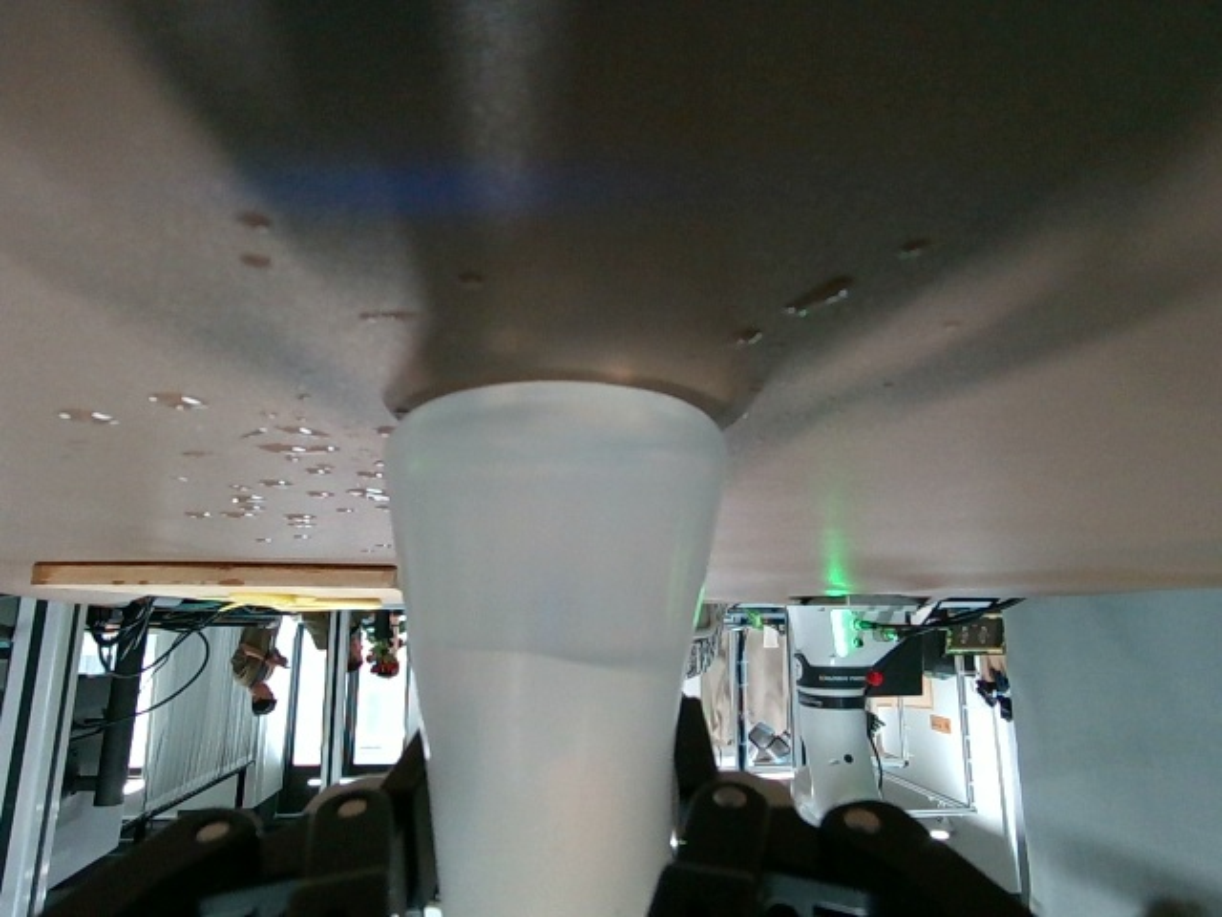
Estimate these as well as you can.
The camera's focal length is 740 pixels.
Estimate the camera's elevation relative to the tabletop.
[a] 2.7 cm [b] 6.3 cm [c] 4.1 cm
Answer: [c]
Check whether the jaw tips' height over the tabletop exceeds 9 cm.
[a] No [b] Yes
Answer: [a]
